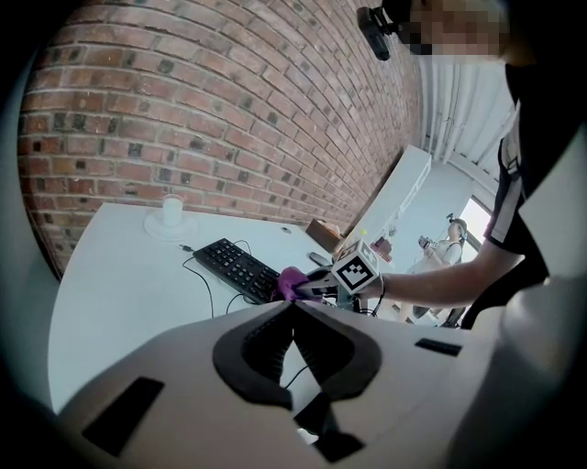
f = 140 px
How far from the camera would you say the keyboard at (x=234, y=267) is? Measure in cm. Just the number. 30.9
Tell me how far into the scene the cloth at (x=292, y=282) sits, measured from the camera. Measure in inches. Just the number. 12.8
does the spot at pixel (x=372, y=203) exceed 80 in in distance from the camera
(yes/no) no
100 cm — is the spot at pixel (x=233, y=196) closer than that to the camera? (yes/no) yes
